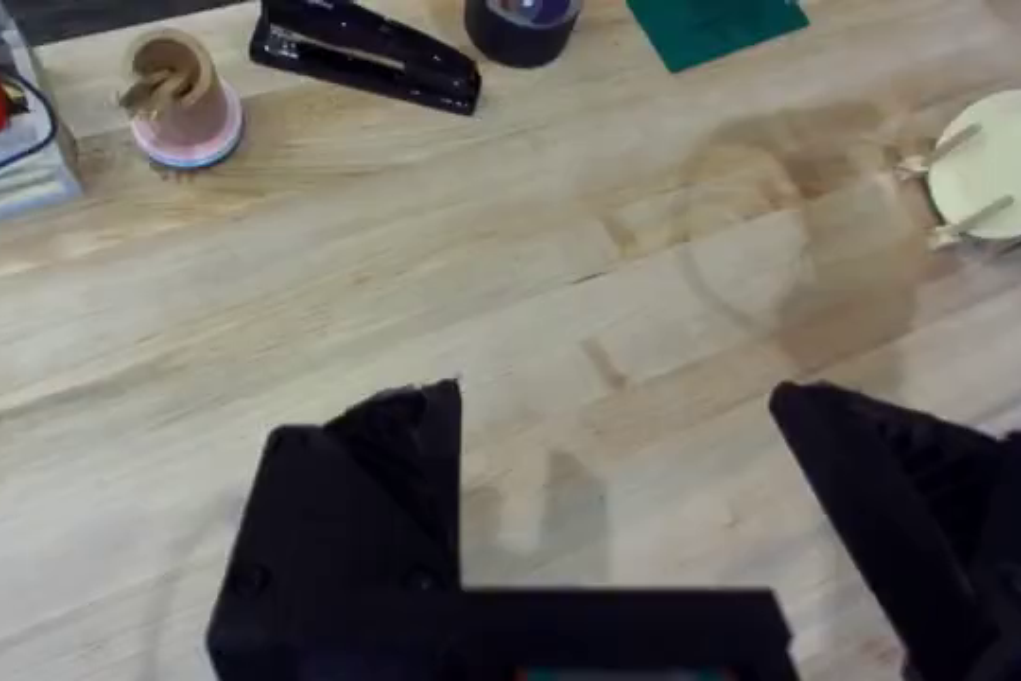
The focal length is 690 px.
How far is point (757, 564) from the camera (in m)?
0.496
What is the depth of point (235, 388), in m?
0.477
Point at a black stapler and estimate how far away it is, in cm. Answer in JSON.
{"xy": [322, 38], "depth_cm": 51.9}
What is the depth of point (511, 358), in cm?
51.2
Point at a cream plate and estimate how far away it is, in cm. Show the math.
Pixel: (1010, 161)
Opposite edges: (1000, 93), (1000, 239)
Apparent size = 239 - 93 = 146 px
Actual size: about 11.4 cm
Distance = focal length * actual size / apparent size = 690 * 11.4 / 146 = 53.9 cm
